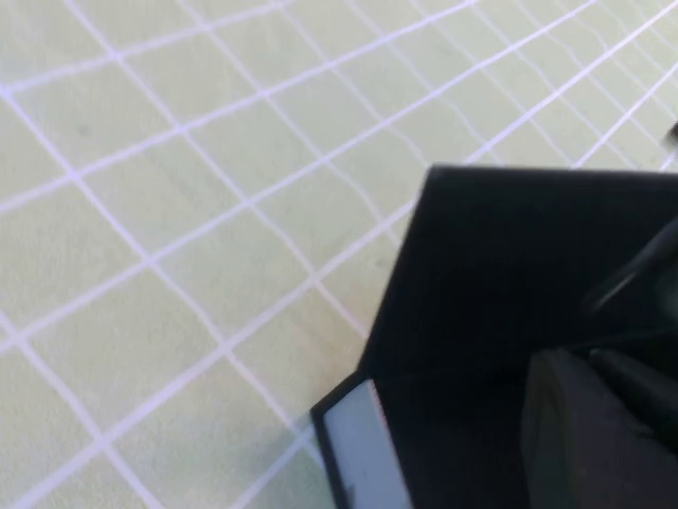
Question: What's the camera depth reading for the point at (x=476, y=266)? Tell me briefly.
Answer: Around 176 millimeters.

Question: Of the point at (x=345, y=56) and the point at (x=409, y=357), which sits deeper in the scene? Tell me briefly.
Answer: That's the point at (x=345, y=56).

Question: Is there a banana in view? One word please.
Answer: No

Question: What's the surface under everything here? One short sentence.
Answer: It's a pale yellowish-green cloth with a grid of whitish lines.

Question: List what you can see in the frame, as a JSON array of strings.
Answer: ["black object with a folded-up flap and a pale panel", "dark gripper parts", "checked cloth"]

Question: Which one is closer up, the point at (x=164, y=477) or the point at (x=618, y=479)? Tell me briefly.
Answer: The point at (x=618, y=479) is closer.

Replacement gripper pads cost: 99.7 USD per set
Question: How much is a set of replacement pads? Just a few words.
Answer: 99.7 USD per set

